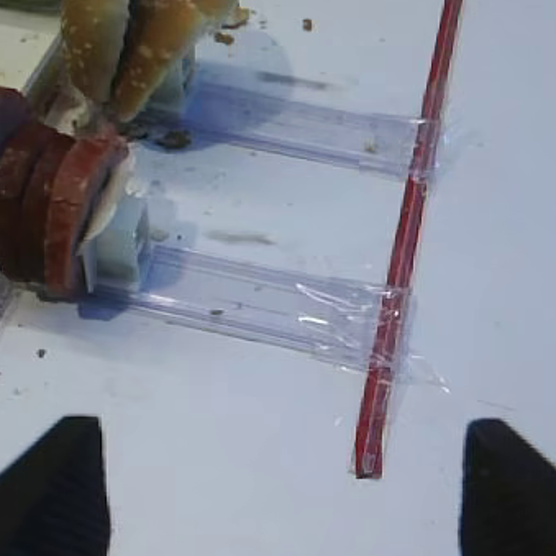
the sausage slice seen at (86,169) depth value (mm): 303
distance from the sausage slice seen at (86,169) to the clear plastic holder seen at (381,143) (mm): 165
